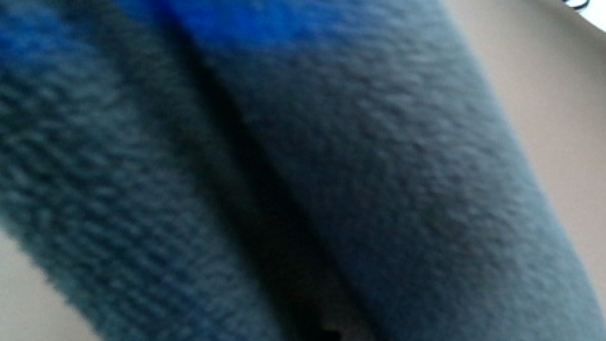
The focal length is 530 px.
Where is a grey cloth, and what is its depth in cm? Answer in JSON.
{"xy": [169, 72], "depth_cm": 7.9}
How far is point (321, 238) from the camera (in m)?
0.096
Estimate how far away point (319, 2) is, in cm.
7.4
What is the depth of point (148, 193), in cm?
7.4
